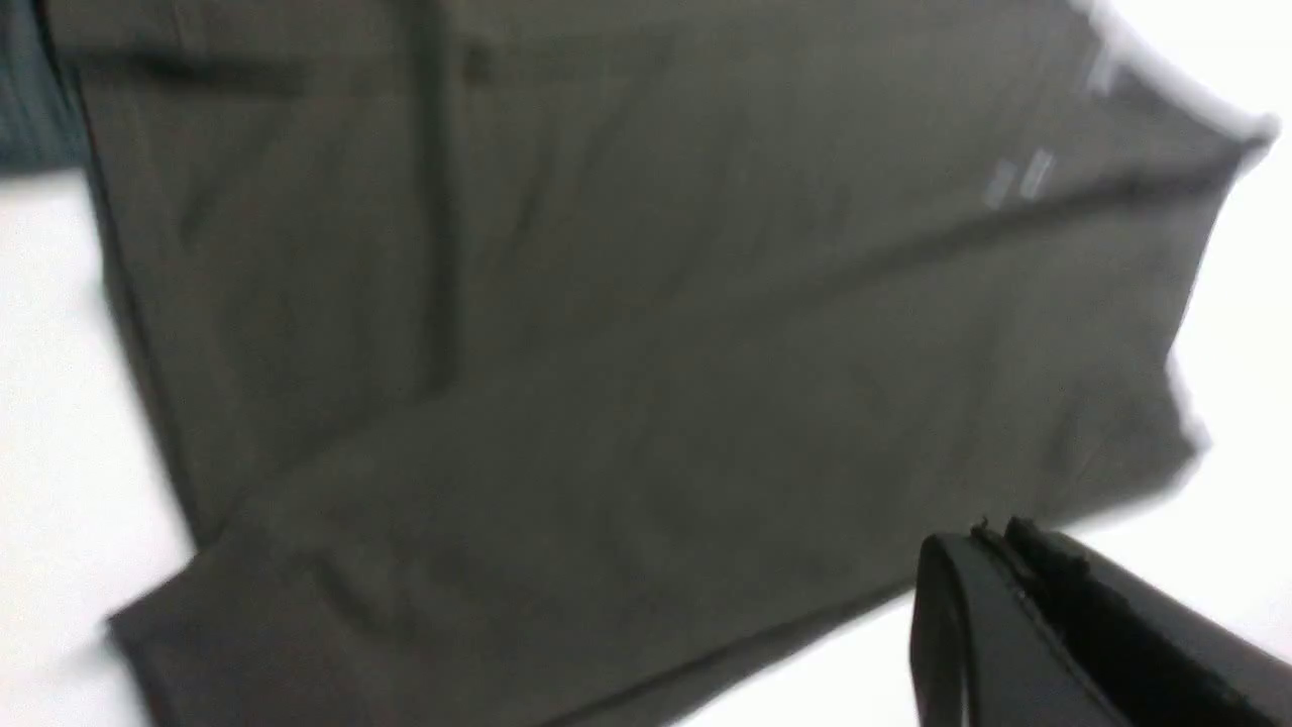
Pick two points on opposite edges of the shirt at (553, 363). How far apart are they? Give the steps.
True size ~ 46.6 cm
Edges: (132, 363), (1170, 363)
Apparent size = 1170 - 132 = 1038 px
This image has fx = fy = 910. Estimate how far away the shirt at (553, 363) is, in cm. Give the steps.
Distance = focal length * true size / apparent size = 910 * 46.6 / 1038 = 40.9 cm
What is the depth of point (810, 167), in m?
0.480
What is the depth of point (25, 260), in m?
0.352
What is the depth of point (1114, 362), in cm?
44.8
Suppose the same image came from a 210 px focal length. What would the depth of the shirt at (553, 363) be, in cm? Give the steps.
Distance = focal length * true size / apparent size = 210 * 46.6 / 1038 = 9.4 cm
